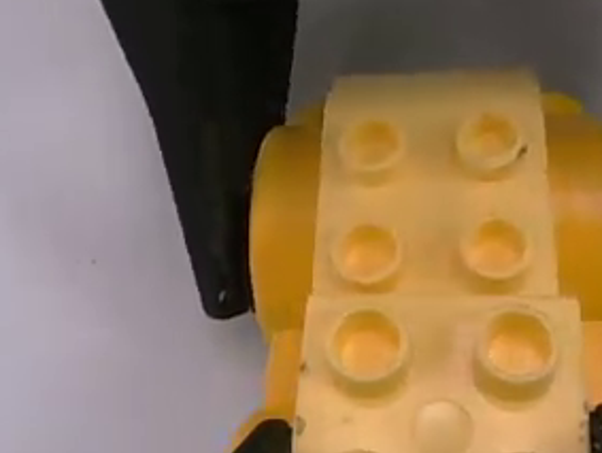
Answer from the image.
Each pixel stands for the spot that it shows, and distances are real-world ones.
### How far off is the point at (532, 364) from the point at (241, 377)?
about 7 cm

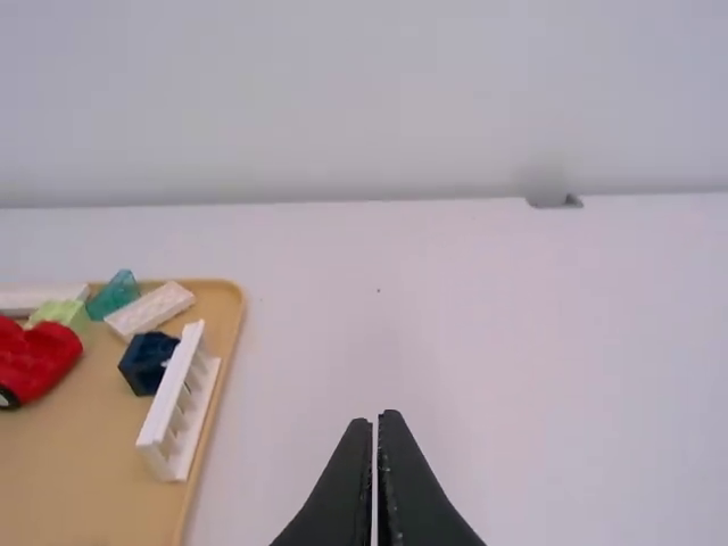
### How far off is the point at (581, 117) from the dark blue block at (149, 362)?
about 53 cm

